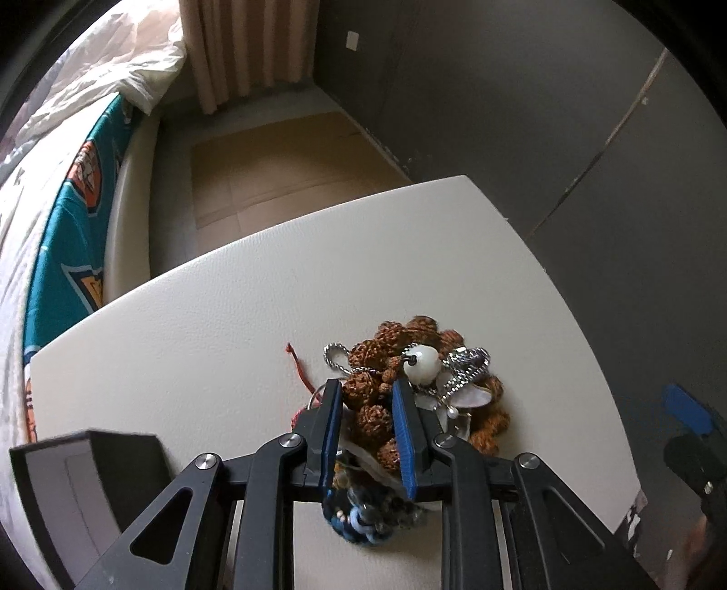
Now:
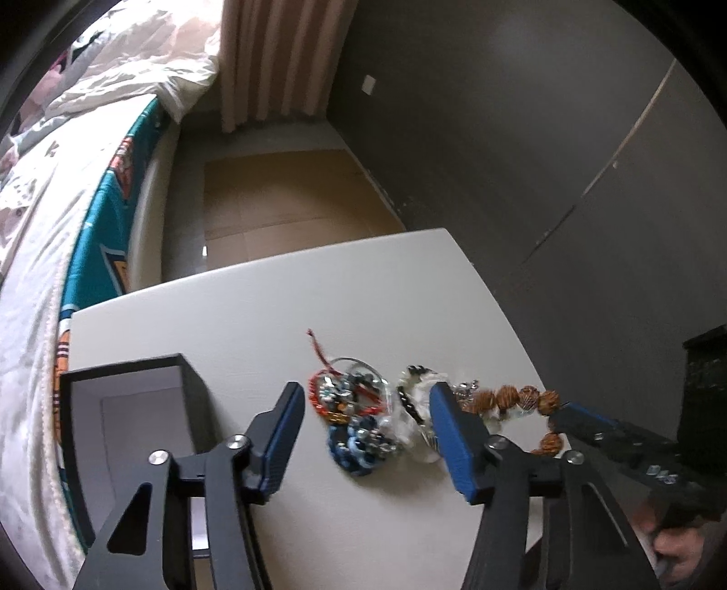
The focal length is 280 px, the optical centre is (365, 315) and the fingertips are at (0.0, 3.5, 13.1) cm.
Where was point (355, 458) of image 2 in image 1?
[361, 534]
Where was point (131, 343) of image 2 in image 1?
[90, 380]
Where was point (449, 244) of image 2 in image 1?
[470, 191]
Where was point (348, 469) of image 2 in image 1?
[355, 541]
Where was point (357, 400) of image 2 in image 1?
[356, 463]
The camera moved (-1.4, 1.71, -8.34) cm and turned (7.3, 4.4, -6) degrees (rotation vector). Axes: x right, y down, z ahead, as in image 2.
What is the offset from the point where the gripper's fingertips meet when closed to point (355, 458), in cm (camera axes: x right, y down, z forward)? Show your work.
In image 1: (361, 534)
Lens distortion: too large to triangulate
Depth by eye ≈ 17.1 cm
Right of the camera ≈ -0.6 cm
Down from the camera ≈ 9.6 cm
Offset = (right, down, depth) − fingertips = (-0.6, 9.6, 17.1) − (0.0, 3.5, 13.1) = (-0.6, 6.1, 4.0) cm
Between the fingers? no
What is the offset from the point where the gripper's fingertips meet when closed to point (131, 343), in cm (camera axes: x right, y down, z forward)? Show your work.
In image 1: (90, 380)
Lens distortion: too large to triangulate
Depth by eye ≈ 17.2 cm
Right of the camera ≈ -19.4 cm
Down from the camera ≈ 2.3 cm
Offset = (right, down, depth) − fingertips = (-19.4, 2.3, 17.2) − (0.0, 3.5, 13.1) = (-19.4, -1.2, 4.1) cm
Between the fingers? no
